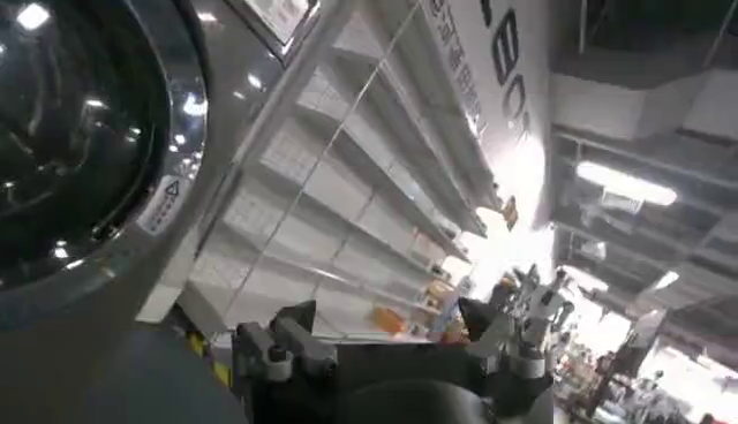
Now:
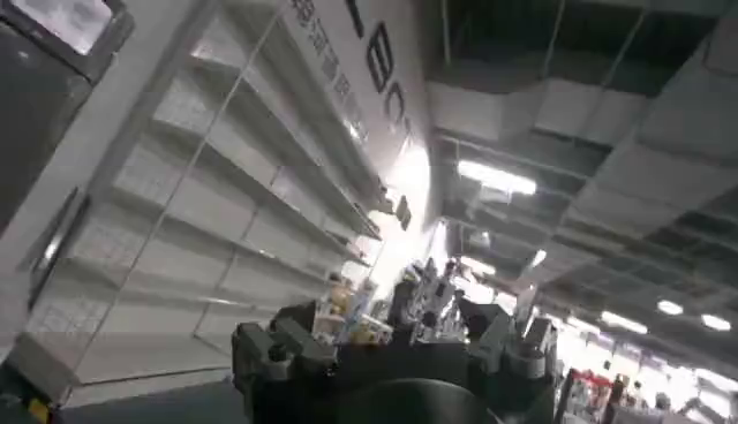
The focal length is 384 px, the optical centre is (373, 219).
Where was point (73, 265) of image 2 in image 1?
[226, 228]
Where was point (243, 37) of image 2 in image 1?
[380, 28]
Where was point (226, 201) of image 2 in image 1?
[347, 184]
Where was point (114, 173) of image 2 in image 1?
[262, 151]
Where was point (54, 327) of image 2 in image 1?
[210, 279]
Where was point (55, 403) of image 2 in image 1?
[208, 342]
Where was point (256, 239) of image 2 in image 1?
[369, 223]
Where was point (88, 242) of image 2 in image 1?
[238, 209]
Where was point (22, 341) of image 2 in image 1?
[188, 287]
